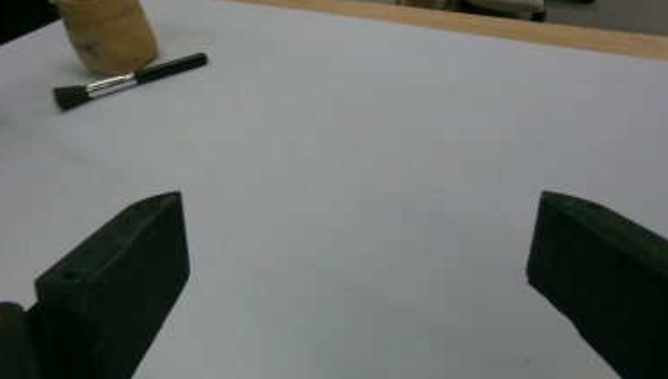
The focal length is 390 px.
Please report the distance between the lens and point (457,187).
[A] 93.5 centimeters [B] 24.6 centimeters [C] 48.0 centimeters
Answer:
[B] 24.6 centimeters
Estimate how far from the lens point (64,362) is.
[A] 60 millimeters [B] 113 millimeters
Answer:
[A] 60 millimeters
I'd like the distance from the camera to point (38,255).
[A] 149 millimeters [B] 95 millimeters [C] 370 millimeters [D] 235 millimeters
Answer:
[D] 235 millimeters
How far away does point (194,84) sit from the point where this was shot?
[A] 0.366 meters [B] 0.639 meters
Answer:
[A] 0.366 meters
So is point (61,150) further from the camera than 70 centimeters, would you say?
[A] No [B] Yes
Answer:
[A] No
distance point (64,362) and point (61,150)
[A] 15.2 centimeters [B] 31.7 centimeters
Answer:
[B] 31.7 centimeters
